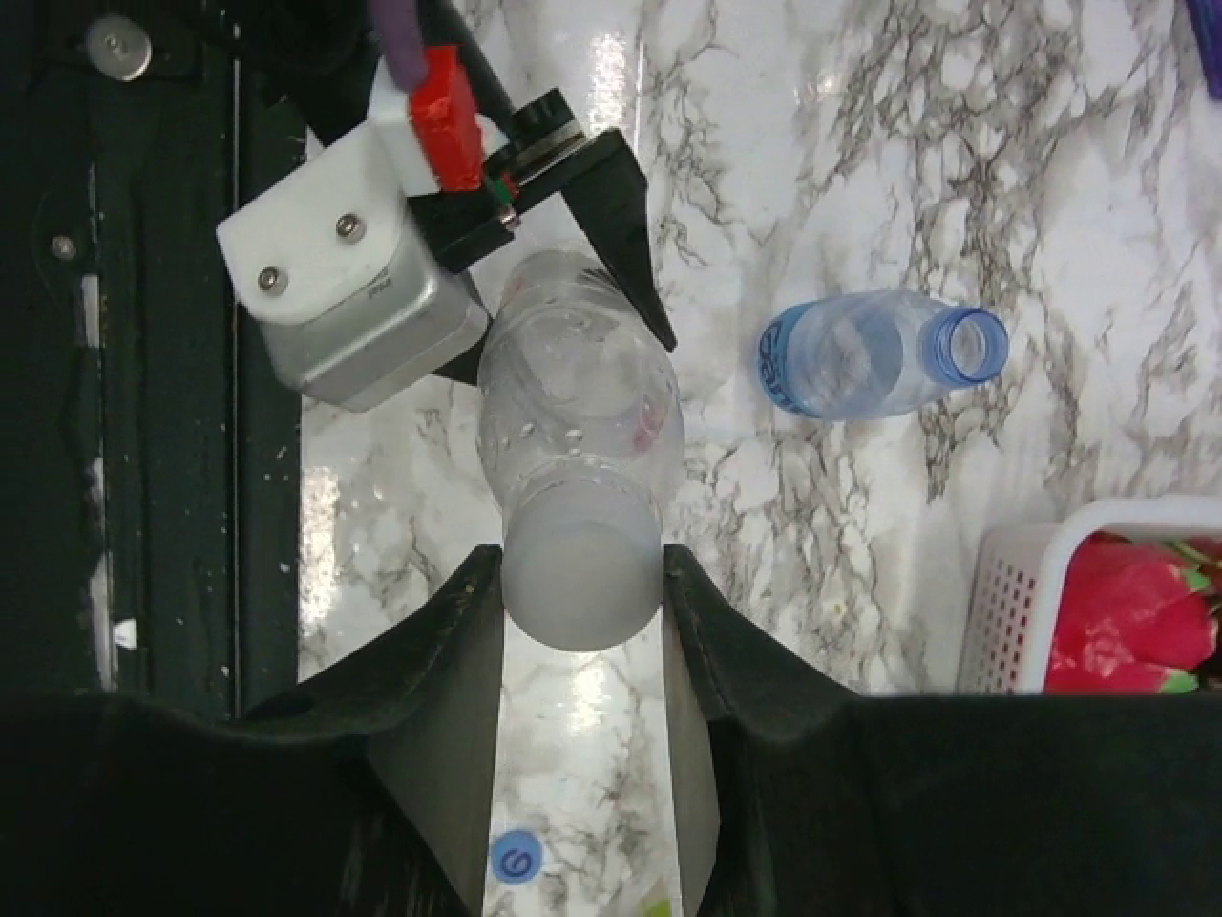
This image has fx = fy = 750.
The white cap @ [583, 543] appears at a camera distance of 13.8 centimeters.
From the image, the width of the blue-labelled bottle @ [884, 352] is estimated at 5.4 centimeters.
Measured from the camera, the farther of the plain bottle @ [579, 419] and the white fruit basket is the white fruit basket.
